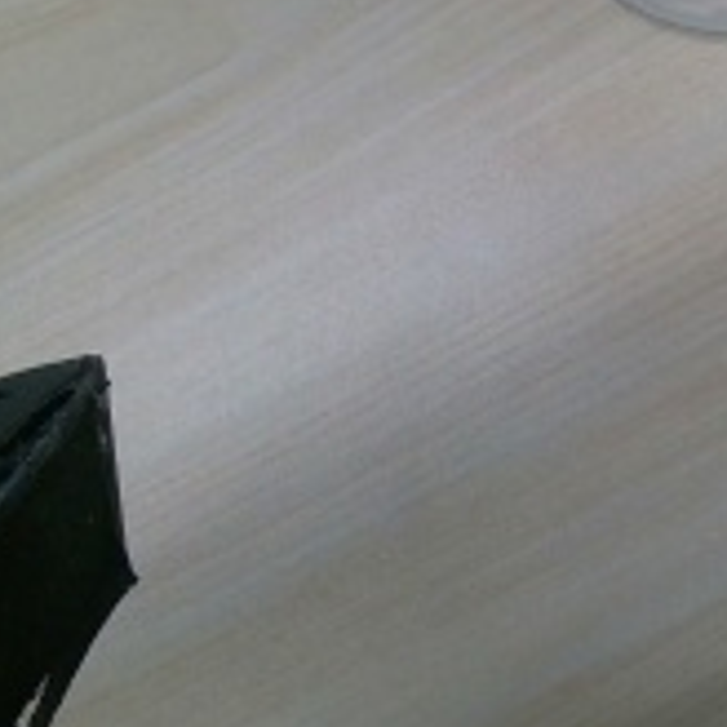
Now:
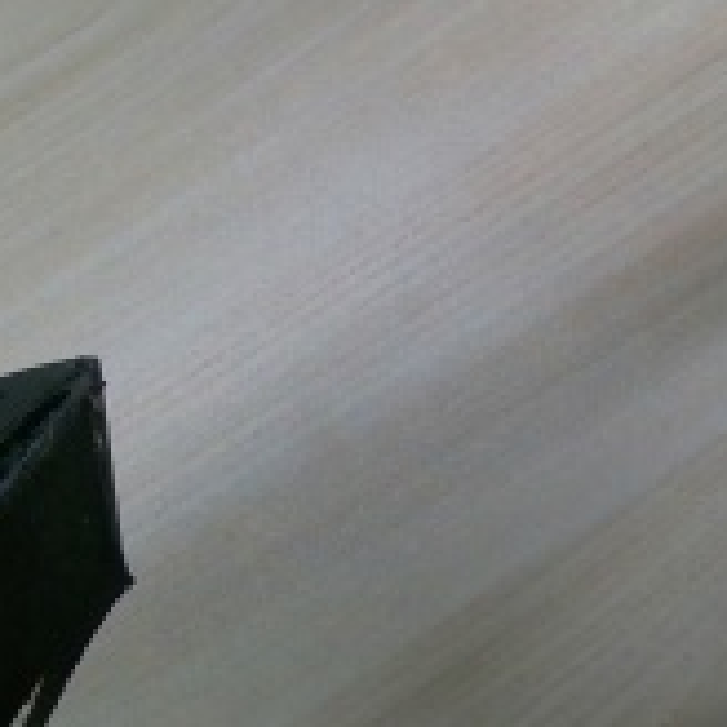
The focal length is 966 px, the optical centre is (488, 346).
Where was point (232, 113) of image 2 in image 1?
[349, 169]
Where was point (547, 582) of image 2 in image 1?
[637, 671]
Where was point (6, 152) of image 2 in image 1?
[126, 190]
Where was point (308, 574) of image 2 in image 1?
[400, 639]
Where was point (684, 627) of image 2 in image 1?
out of view
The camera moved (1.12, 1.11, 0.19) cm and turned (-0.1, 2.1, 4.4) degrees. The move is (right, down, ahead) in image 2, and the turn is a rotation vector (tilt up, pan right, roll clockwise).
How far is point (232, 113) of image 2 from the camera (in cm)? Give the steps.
Match in image 1: (349, 169)
Lens distortion: small
With the camera's turn undone = (349, 169) rotated by (0.1, -2.1, -4.4) degrees = (299, 179)
Parallax in x = 299 − 232 = 67 px
Pixels from centre = 299 − 488 = -189 px
Depth = (focal length × move right − pixels from centre × move ahead) ÷ parallax = (966 × 1.12 − (-189) × 0.19) ÷ 67 = (1081.92 − (-35.91)) ÷ 67 = 1117.83 ÷ 67 = 16.7 cm
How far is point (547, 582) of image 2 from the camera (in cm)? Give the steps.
Match in image 1: (637, 671)
Lens distortion: small
With the camera's turn undone = (637, 671) rotated by (0.1, -2.1, -4.4) degrees = (625, 656)
Parallax in x = 625 − 547 = 78 px
Pixels from centre = 625 − 488 = 137 px
Depth = (focal length × move right − pixels from centre × move ahead) ÷ parallax = (966 × 1.12 − 137 × 0.19) ÷ 78 = (1081.92 − 26.03) ÷ 78 = 1055.89 ÷ 78 = 13.5 cm
